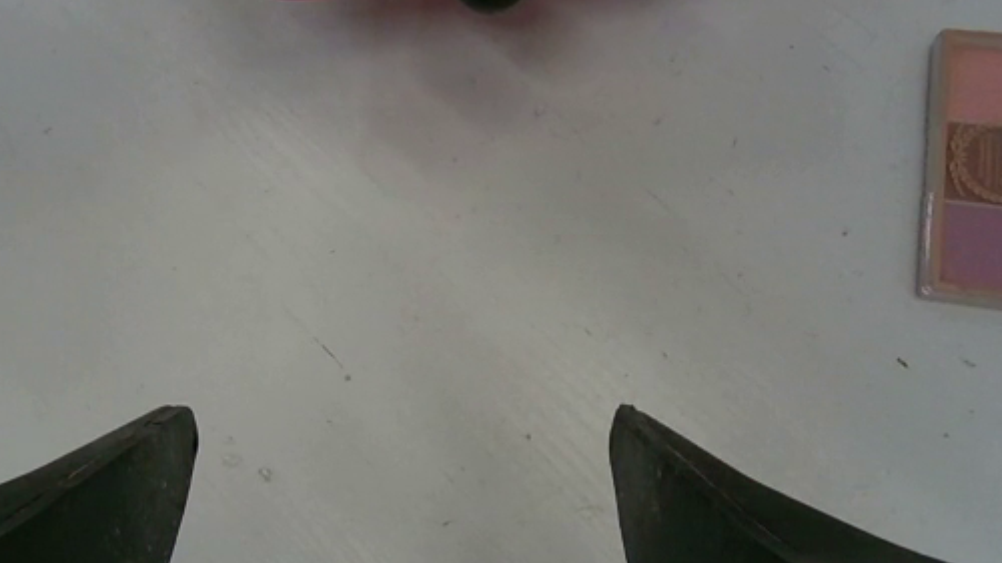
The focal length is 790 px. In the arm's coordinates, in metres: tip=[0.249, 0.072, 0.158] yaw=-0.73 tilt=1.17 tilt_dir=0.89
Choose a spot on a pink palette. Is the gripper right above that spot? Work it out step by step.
Pink palette: pixel (1000, 121)
Where the gripper would land: (465, 495)
Error right in the image ≈ 0.199 m
Error up in the image ≈ 0.133 m
Image right, in the arm's axes = (cos(yaw), sin(yaw)) = (cos(-0.73), sin(-0.73)) = (0.745, -0.667)
Image up, in the arm's axes = (-sin(yaw), cos(yaw)) = (0.667, 0.745)
Move = error right * image right + error up * image up = 0.199 * (0.745, -0.667) + 0.133 * (0.667, 0.745) = (0.237, -0.034) m
Goal = tip + move = (0.249, 0.072) + (0.237, -0.034) = (0.486, 0.038) m
Length of the move = sqrt(0.237^2 + (-0.034)^2) = 0.239 m
Lined up (within 0.02 m)? 0.239 >= 0.02, so no
